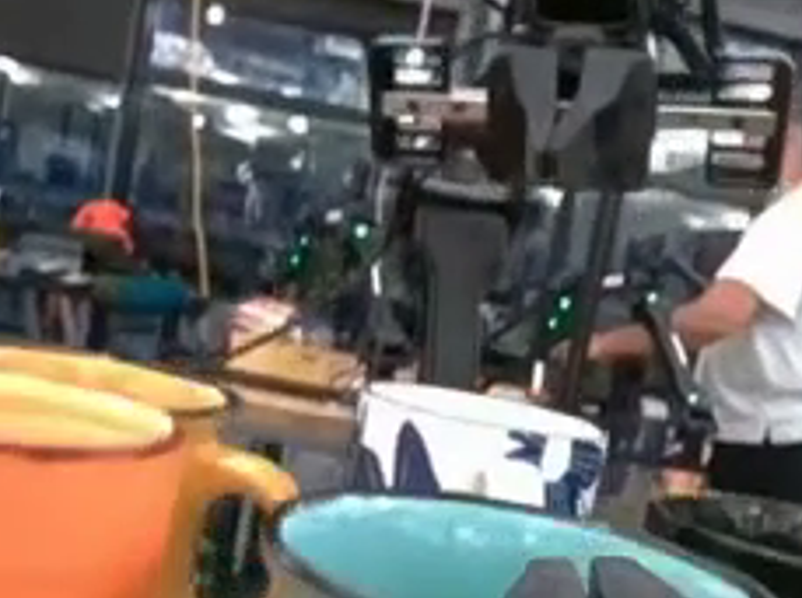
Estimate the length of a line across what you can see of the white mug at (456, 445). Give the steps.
Physical size ≈ 8.1 cm
Edge pixels: (358, 432), (601, 464)
Size in pixels = √((601 − 358)² + (464 − 432)²) = 245 px
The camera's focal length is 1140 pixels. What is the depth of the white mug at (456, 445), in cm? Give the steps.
Depth = focal length × physical size / size in pixels = 1140 × 8.1 / 245 = 37.7 cm
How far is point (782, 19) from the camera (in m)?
4.893
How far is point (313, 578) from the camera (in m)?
0.206
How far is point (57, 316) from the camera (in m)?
4.665
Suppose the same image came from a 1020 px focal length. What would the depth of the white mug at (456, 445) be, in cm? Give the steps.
Depth = focal length × physical size / size in pixels = 1020 × 8.1 / 245 = 33.7 cm
